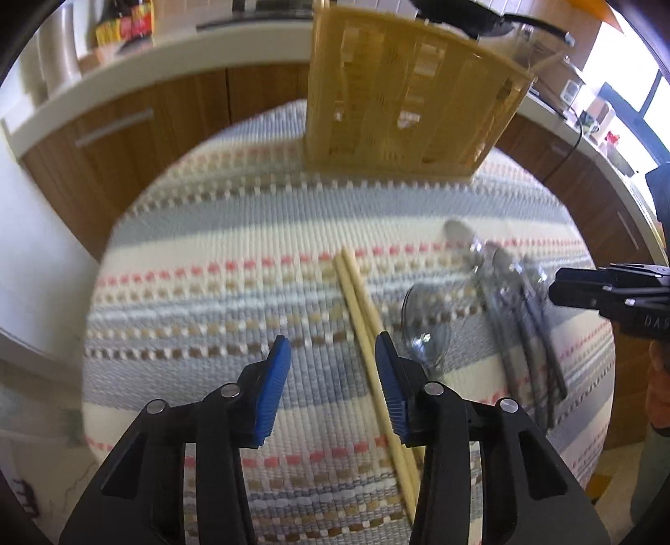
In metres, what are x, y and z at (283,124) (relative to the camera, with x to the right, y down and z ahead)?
(-0.057, -0.171, 0.246)

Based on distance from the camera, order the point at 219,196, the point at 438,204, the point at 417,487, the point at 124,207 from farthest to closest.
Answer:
the point at 124,207
the point at 438,204
the point at 219,196
the point at 417,487

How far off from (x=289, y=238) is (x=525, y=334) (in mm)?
208

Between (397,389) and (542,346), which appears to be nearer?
(397,389)

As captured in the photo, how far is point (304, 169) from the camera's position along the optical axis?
8.42 inches

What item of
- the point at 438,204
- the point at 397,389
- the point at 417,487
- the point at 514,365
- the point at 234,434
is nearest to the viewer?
the point at 234,434

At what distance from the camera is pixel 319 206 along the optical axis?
19.6 cm

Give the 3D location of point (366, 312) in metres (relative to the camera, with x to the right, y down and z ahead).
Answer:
(0.020, 0.022, 0.160)

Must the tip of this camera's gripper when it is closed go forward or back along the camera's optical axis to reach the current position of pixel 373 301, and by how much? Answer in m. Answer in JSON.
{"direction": "forward", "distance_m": 0.036}

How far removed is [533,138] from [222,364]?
2.346ft

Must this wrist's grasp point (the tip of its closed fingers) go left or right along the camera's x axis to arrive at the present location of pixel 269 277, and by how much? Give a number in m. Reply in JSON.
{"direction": "left", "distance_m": 0.043}

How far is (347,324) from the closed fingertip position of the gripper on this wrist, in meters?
0.029

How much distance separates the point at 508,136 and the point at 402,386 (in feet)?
1.964

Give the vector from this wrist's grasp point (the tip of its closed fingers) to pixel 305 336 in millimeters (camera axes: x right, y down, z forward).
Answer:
(-17, 0, 21)

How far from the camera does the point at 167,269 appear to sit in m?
0.156

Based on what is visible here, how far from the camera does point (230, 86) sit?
0.786 ft

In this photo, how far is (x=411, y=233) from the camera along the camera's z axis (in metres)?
0.197

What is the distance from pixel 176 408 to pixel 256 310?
9.1 centimetres

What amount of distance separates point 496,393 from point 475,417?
0.112 meters

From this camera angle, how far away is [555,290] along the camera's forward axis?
0.137 metres

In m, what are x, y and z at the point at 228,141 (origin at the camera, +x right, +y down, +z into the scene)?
(-0.111, -0.142, 0.223)

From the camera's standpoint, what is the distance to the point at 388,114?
0.163 meters

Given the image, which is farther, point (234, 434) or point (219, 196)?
point (219, 196)

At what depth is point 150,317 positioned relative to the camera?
13.9 centimetres

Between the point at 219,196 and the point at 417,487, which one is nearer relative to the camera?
the point at 417,487

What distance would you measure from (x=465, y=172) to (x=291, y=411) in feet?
0.868

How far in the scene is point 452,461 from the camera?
0.155 feet
